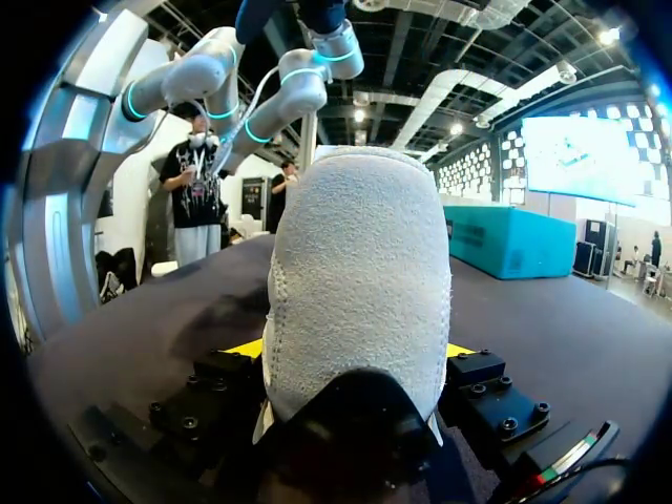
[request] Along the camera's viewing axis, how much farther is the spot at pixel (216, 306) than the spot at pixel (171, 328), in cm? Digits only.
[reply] 6.4
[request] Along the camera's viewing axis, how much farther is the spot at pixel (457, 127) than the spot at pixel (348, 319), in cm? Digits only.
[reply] 511.6
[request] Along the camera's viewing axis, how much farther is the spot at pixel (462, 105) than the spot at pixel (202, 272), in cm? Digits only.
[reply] 401.8
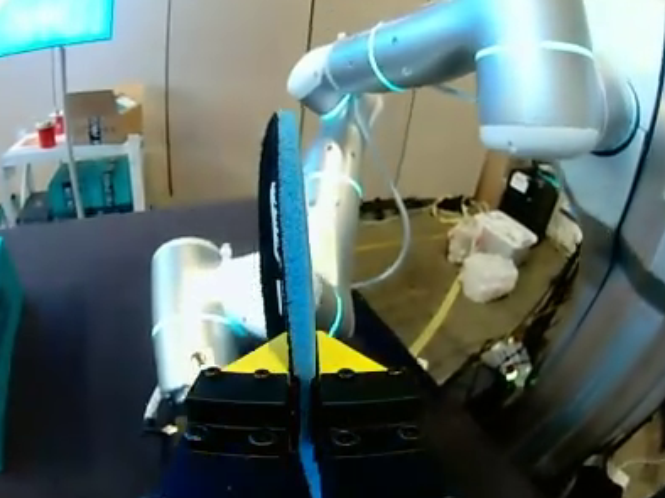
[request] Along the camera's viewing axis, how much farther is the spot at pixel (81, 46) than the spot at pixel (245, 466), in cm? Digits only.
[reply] 130.8
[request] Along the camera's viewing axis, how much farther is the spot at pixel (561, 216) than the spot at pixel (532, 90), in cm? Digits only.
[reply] 225.6
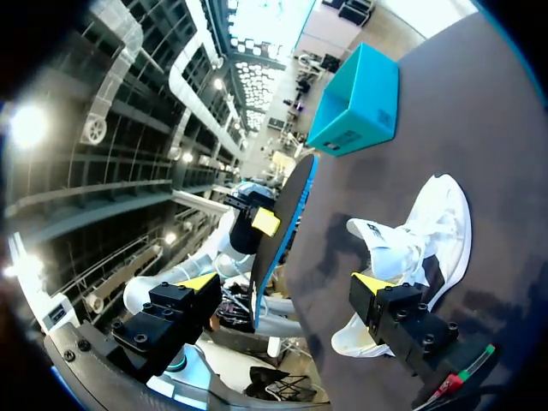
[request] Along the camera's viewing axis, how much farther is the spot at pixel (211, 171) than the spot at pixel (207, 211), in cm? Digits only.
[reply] 120.7
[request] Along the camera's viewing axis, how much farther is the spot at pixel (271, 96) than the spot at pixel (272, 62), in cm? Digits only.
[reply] 114.3
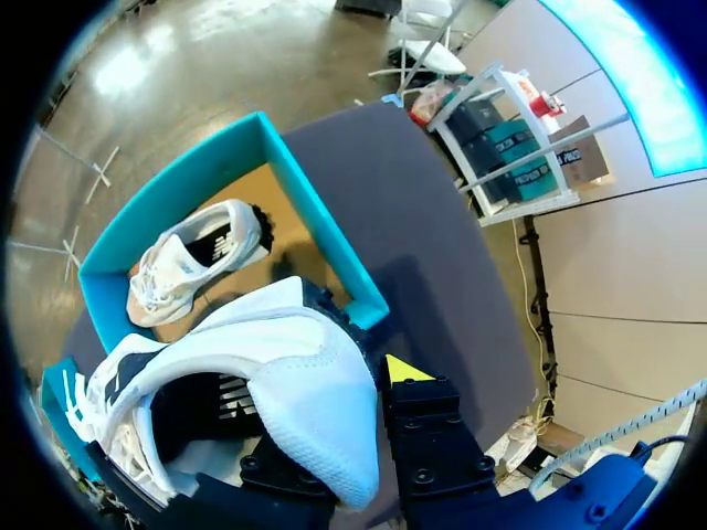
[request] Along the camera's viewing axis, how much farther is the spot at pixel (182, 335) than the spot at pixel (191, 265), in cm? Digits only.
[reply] 8.0
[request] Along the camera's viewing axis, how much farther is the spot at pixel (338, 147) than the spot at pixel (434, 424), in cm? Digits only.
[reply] 32.3
